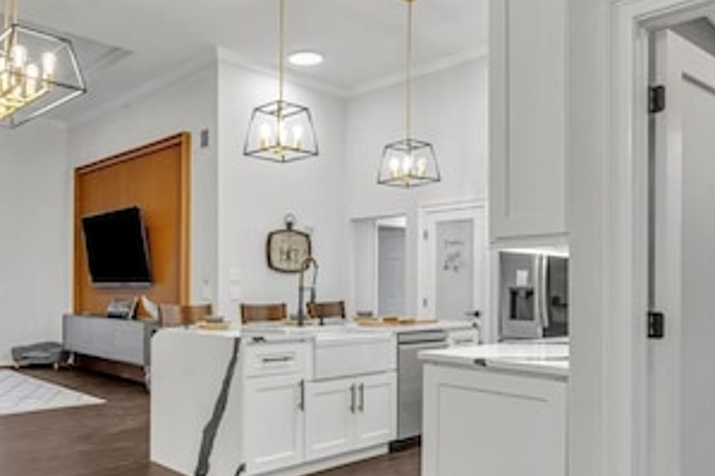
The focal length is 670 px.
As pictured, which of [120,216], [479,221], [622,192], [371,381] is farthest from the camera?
[120,216]

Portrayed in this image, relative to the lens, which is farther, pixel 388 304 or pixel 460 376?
pixel 388 304

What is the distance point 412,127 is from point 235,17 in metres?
2.36

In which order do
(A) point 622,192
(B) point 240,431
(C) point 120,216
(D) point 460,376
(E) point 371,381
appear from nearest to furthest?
(A) point 622,192 → (D) point 460,376 → (B) point 240,431 → (E) point 371,381 → (C) point 120,216

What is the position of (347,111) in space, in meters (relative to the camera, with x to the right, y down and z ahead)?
(-0.16, -1.53, 8.39)

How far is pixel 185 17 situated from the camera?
622 cm

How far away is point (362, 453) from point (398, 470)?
30 centimetres

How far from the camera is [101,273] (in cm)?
868

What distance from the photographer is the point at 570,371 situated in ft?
7.60

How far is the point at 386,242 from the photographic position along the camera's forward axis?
8.39 m

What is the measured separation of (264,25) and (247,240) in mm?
2189

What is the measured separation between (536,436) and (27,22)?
19.6 ft

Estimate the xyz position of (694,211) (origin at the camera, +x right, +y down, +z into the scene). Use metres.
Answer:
(1.17, -0.08, 2.51)

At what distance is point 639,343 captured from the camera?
221cm

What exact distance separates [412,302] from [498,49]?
491 cm

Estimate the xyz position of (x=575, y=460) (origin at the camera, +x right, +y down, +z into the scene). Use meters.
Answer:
(0.72, 0.75, 2.27)

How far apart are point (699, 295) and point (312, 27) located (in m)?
4.82

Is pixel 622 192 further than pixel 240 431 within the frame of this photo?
No

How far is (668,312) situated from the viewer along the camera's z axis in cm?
228

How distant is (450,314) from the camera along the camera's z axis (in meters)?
7.19

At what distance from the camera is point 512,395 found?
2.50 meters

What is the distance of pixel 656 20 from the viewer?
2.26 metres

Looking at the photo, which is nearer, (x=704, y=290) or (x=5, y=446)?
(x=704, y=290)
